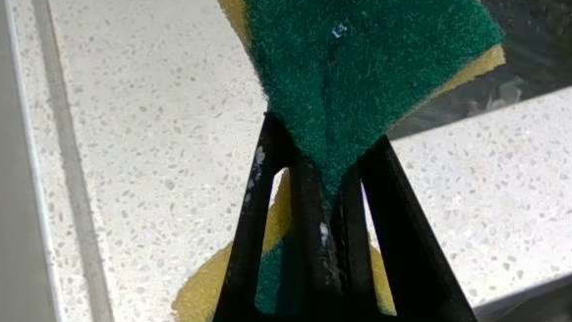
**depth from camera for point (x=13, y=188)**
Around 12.1 in

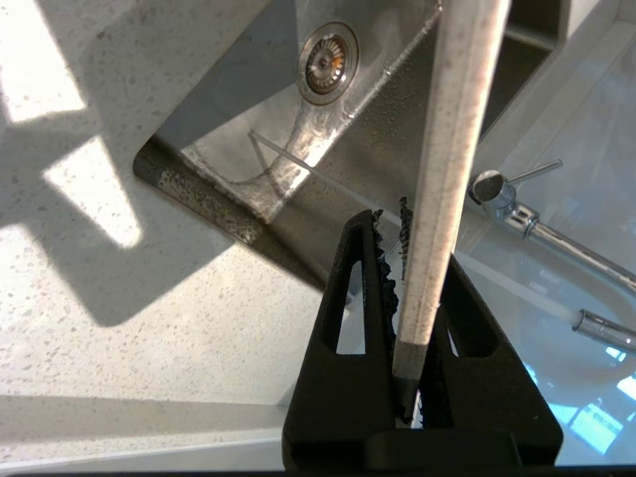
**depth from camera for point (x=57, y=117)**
Around 8.4 in

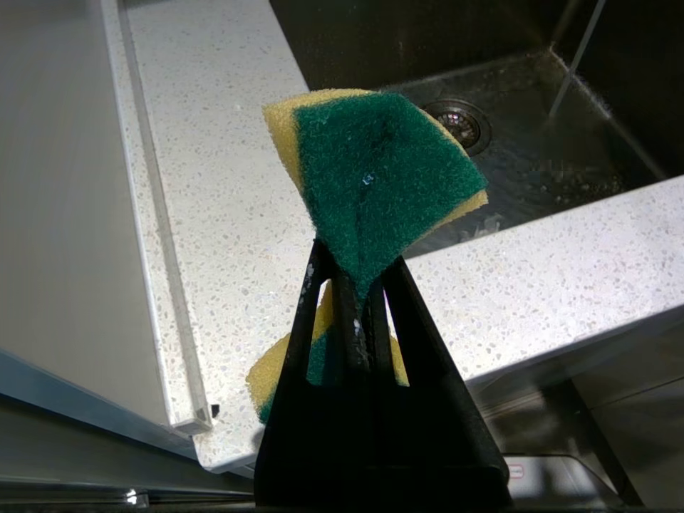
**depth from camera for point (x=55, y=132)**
Around 11.0 in

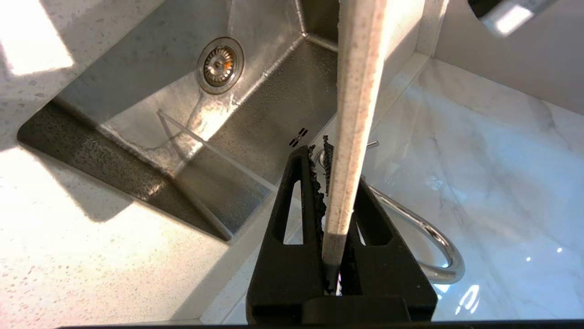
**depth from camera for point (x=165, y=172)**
Around 23.2 in

